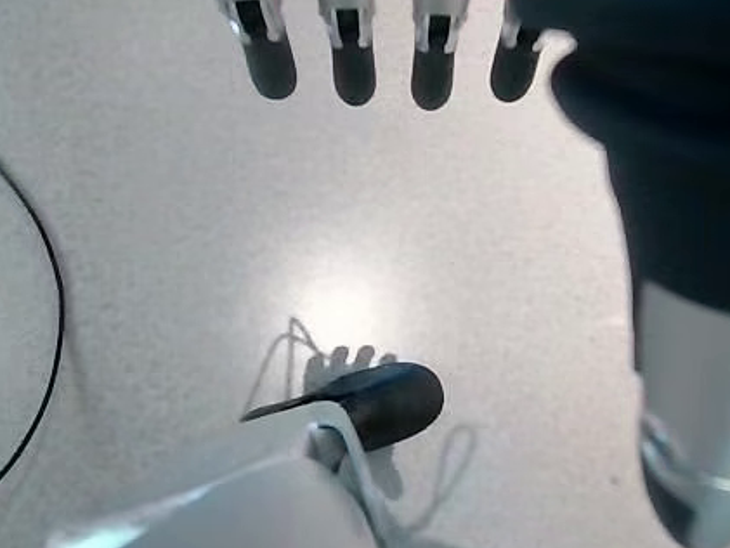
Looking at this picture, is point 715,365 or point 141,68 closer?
point 715,365

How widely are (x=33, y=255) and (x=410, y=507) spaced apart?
0.432 m

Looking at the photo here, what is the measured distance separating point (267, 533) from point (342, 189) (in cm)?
42.7

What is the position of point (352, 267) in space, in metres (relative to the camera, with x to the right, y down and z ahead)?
(-0.012, -0.006, 0.565)

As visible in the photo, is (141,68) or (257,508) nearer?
(257,508)

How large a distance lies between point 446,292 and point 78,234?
0.371 metres

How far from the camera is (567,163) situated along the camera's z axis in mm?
617

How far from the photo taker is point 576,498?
1.672ft

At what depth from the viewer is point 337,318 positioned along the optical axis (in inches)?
21.58

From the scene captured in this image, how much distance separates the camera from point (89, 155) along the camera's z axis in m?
0.581

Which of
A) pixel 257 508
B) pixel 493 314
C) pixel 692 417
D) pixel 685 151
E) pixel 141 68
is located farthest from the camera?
pixel 141 68

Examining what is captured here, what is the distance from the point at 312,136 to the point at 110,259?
0.796 feet

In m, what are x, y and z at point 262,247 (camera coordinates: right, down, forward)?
(-0.104, -0.028, 0.565)

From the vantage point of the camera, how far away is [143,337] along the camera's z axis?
1.745ft

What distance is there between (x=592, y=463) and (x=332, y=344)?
0.934 ft

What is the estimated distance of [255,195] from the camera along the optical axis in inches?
22.87

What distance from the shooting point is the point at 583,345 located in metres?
0.555

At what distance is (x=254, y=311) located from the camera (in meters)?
0.545

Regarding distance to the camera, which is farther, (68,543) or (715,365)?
(68,543)

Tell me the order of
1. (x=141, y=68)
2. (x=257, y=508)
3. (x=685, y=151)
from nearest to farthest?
(x=685, y=151) → (x=257, y=508) → (x=141, y=68)

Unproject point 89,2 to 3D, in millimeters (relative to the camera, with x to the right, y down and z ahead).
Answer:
(-309, -307, 633)

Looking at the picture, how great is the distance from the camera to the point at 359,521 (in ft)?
0.830

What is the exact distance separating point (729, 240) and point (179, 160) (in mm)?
586
